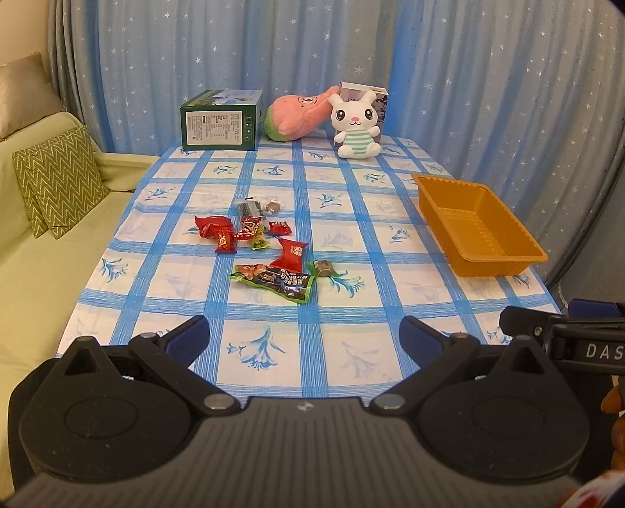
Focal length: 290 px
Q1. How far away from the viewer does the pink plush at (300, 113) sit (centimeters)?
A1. 76.0cm

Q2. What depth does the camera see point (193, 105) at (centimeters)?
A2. 65.7cm

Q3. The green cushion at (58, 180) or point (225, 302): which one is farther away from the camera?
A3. the green cushion at (58, 180)

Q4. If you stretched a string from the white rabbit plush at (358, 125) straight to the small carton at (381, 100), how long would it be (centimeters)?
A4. 12.4cm

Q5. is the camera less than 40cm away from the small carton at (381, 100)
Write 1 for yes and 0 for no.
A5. 0

